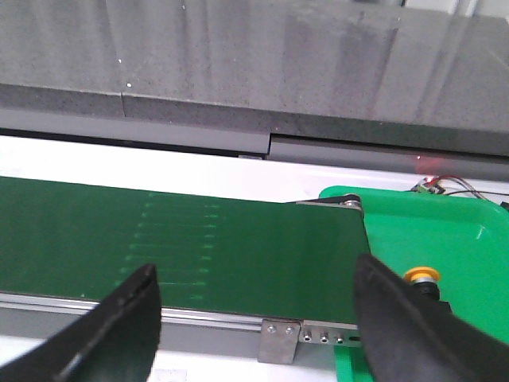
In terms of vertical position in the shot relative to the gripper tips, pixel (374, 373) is further down.
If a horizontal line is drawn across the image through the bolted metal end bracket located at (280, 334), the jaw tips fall above it.
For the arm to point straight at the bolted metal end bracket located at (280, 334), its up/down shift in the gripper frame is 18 cm down.
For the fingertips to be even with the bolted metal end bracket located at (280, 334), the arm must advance 18 cm.
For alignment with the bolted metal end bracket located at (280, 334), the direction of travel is right.
